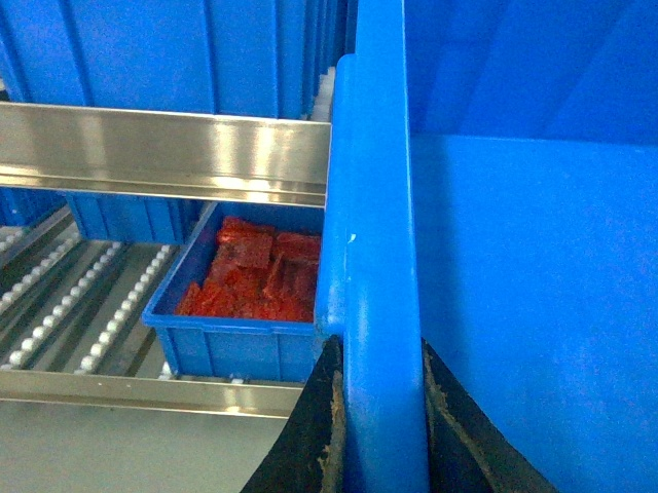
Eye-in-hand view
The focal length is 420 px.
Let me know whether pixel 500,295 is farther from the camera than 12 cm. (Y/N) Y
What distance separates pixel 107,361 from the camera? 92.6 cm
pixel 605,52 or pixel 177,88 nearer to camera Pixel 605,52
what is distance of pixel 83,386 to the camera 87.6 cm
